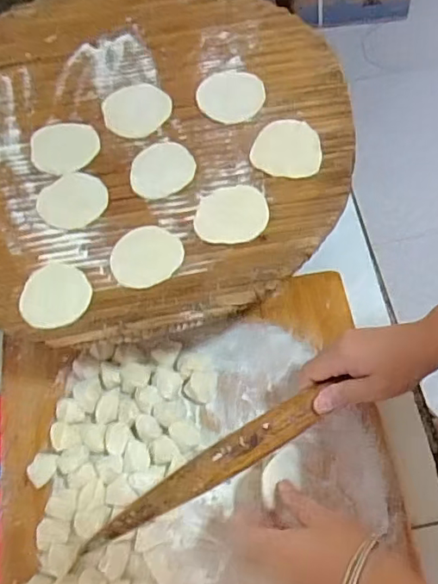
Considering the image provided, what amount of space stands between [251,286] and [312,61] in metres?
0.283

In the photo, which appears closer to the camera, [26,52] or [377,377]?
[377,377]

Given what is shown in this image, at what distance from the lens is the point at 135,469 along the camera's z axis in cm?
49.4

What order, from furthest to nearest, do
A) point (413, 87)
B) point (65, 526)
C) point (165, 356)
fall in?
point (413, 87) > point (165, 356) > point (65, 526)

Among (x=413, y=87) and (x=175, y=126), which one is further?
(x=413, y=87)

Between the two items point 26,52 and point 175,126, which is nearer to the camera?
point 175,126

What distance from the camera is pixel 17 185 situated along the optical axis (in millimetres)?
571

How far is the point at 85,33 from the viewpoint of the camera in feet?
2.201

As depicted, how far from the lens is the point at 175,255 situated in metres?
0.505

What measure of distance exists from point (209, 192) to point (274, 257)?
99mm

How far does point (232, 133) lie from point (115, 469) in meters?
0.352

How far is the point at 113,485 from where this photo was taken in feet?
1.627

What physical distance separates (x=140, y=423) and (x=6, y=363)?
0.174 meters

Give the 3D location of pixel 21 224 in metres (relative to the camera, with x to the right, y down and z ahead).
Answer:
(-0.188, -0.063, 0.545)

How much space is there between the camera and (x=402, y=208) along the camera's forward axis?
149.4 centimetres

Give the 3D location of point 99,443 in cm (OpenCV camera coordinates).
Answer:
(-11.4, 14.5, 51.9)

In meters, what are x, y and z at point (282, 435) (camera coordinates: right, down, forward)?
(0.053, 0.119, 0.439)

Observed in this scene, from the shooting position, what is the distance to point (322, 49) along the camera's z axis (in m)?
0.613

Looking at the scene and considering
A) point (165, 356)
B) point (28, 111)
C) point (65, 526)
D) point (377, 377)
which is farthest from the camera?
point (28, 111)

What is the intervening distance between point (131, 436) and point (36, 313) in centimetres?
14.1

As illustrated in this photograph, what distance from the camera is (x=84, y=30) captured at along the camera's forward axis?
26.40 inches

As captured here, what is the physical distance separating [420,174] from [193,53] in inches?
44.01

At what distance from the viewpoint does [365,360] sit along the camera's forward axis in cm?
43.2
